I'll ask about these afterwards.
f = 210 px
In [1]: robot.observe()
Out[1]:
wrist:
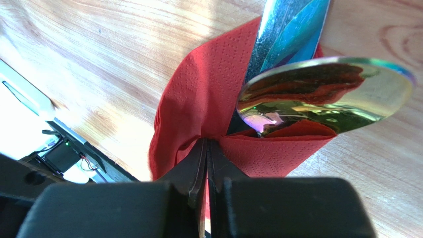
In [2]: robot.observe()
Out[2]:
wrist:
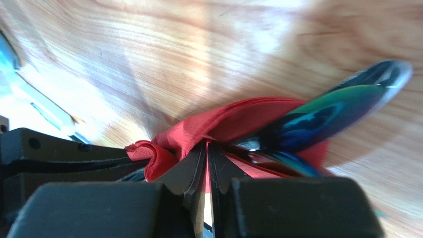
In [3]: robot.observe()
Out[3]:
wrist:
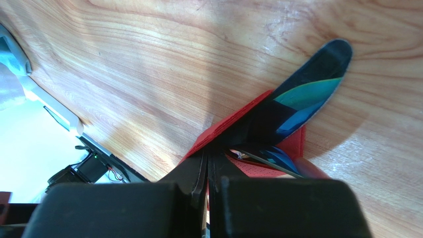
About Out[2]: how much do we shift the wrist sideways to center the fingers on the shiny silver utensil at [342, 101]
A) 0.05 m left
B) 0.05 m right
B)

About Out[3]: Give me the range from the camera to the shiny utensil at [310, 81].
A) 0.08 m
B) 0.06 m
A)

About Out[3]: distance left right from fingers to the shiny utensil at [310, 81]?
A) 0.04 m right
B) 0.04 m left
A)

